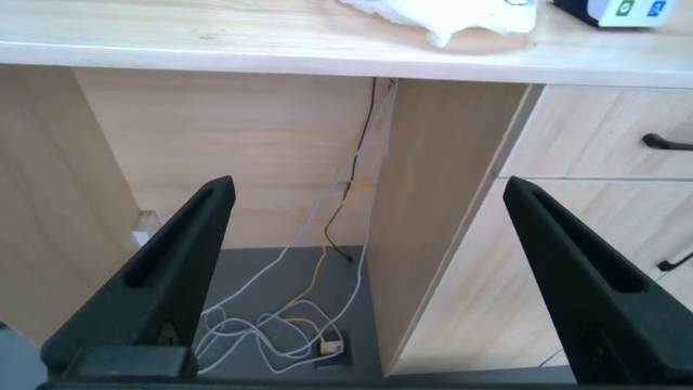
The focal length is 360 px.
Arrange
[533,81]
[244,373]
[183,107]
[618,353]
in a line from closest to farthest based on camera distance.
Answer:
[618,353], [533,81], [183,107], [244,373]

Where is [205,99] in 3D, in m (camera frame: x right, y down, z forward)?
(-0.355, -0.260, 0.892)

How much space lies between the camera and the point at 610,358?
0.080 metres

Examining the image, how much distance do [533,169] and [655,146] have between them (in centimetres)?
14.3

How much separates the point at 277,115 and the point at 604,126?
0.731 metres

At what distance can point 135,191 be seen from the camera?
109.9cm

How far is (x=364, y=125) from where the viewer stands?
3.240ft

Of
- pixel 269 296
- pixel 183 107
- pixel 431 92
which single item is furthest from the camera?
pixel 269 296

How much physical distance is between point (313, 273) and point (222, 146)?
0.553 meters

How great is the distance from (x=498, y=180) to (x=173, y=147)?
87.1cm

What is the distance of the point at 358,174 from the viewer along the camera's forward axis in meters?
1.119

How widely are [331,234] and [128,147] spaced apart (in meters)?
0.701

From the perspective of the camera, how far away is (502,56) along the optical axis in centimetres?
35.0

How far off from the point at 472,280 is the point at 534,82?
0.401 m

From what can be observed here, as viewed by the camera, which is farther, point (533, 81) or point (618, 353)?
point (533, 81)

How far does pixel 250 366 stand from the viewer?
1.092 metres

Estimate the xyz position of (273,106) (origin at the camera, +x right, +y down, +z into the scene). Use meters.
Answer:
(-0.190, -0.249, 0.923)

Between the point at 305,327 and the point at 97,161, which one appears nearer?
the point at 97,161

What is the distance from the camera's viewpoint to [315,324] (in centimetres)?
118.4

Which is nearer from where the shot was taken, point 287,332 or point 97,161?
point 97,161

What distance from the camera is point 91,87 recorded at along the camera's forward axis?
0.847 metres

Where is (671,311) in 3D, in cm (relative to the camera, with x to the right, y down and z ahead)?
(7.0, 2.3, 7.7)

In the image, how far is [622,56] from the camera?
1.249 ft
